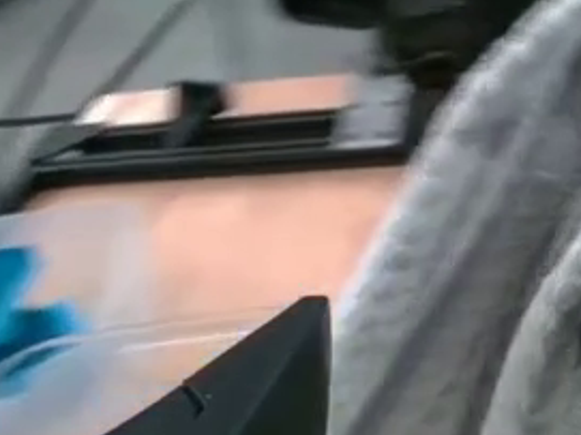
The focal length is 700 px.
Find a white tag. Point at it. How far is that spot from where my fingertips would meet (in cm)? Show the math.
Where the fingertips would meet: pixel (453, 316), depth ≈ 11.0 cm
White tag: pixel (371, 121), depth ≈ 60.5 cm
Ahead = object depth − fingertip depth = 60.5 − 11.0 = 49.5 cm
Right of the fingertips ≈ -2.5 cm
Down from the fingertips ≈ -8.4 cm
Straight-line distance = √(ahead² + right² + down²) = √(49.5² + (-2.5)² + (-8.4)²) = 50.3 cm
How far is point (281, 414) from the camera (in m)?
0.076
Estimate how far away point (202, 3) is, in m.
3.631
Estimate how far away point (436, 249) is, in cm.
11.9
